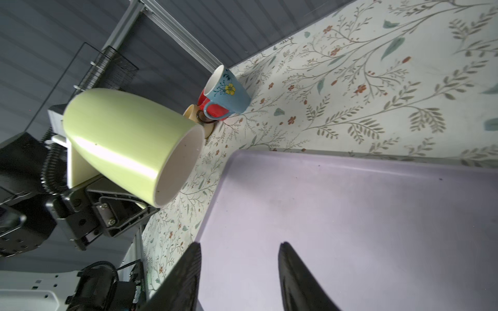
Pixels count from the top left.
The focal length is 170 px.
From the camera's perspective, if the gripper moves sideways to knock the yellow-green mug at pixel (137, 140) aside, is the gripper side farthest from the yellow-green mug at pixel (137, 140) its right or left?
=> Right.
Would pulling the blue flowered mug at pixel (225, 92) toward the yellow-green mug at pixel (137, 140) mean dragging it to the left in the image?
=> Yes.
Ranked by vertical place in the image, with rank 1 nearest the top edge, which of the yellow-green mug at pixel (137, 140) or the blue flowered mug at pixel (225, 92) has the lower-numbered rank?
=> The blue flowered mug.
